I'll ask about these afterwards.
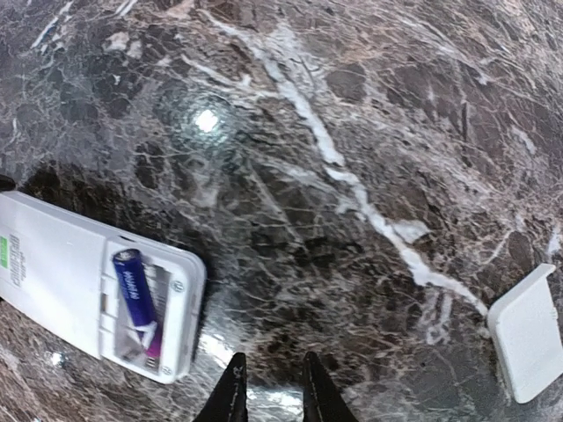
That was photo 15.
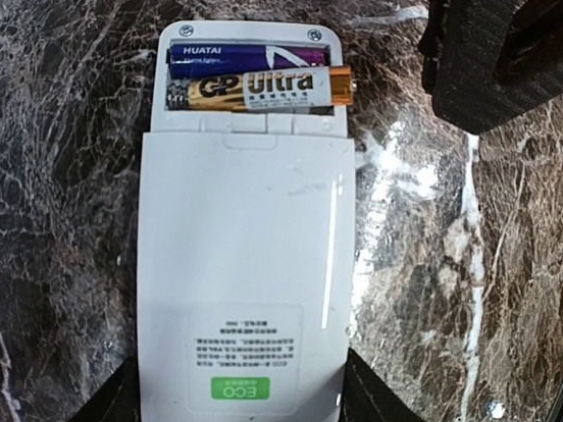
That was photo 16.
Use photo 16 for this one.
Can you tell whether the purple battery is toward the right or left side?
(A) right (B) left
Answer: (B) left
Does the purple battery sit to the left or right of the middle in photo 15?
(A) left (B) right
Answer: (A) left
